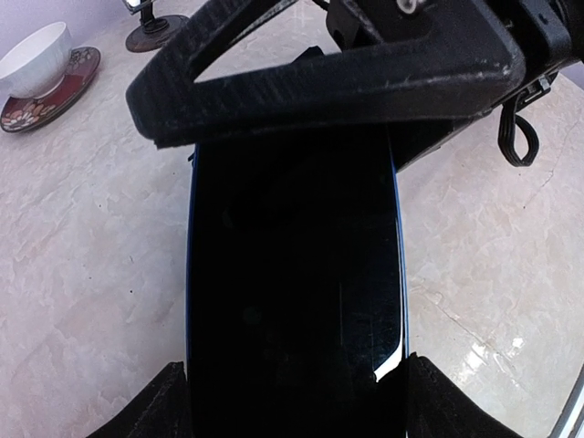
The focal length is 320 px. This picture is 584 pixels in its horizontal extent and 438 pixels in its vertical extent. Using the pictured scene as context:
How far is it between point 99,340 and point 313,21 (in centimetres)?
40.5

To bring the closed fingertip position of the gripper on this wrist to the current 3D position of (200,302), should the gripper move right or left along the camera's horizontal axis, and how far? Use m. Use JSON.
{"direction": "left", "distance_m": 0.030}

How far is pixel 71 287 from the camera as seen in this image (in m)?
0.194

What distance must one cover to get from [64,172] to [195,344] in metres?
0.254

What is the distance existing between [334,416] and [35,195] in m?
0.310

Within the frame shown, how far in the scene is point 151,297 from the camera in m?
0.191

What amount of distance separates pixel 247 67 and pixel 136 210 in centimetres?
18.5

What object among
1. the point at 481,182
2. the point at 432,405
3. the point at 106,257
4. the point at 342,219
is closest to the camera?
the point at 432,405

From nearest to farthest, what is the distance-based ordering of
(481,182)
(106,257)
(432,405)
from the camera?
1. (432,405)
2. (106,257)
3. (481,182)

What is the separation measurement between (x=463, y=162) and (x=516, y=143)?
7.5 cm

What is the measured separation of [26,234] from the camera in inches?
8.56

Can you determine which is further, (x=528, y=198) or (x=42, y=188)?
(x=42, y=188)

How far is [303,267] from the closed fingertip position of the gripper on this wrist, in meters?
0.036

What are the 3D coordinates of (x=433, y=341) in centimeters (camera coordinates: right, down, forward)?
(8.5, 7.4, 17.2)

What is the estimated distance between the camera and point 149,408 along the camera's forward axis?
0.216 feet

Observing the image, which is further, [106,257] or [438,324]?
[106,257]

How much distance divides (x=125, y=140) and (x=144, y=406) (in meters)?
0.258

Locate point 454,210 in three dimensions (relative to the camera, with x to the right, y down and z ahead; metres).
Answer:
(0.119, -0.007, 0.216)

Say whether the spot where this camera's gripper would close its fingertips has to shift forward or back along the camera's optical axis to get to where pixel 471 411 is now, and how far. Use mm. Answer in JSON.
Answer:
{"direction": "back", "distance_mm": 35}

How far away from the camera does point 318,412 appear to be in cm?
8.8

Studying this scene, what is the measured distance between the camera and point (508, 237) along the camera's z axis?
0.667 ft

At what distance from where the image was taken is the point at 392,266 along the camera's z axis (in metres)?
0.097

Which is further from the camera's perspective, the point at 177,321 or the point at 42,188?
the point at 42,188

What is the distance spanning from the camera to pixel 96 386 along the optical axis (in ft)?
0.529

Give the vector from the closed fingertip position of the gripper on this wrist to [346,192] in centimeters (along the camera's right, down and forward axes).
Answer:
(1.6, -5.9, 0.8)

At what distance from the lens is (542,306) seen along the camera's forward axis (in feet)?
0.577

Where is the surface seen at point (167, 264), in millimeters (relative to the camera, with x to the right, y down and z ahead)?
(-83, 30, 203)
